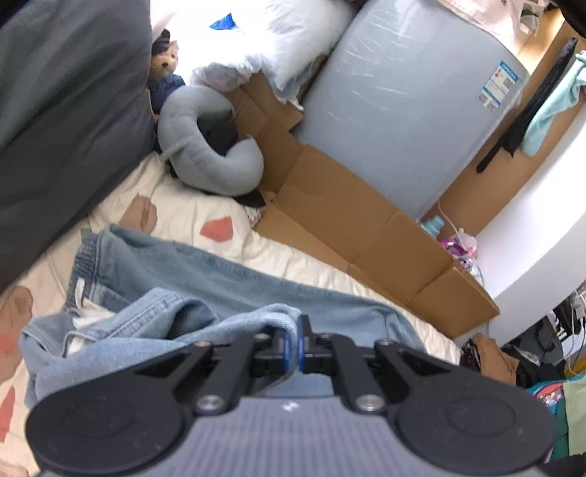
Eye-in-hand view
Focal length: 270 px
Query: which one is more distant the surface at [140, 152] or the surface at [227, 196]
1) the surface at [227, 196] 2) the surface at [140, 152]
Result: 1
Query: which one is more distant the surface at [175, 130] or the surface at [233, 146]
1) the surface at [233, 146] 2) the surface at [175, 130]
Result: 1
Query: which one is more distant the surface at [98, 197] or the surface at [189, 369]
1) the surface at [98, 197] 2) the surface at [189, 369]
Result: 1
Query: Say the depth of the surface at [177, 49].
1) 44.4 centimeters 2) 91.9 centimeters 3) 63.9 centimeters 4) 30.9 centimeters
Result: 1
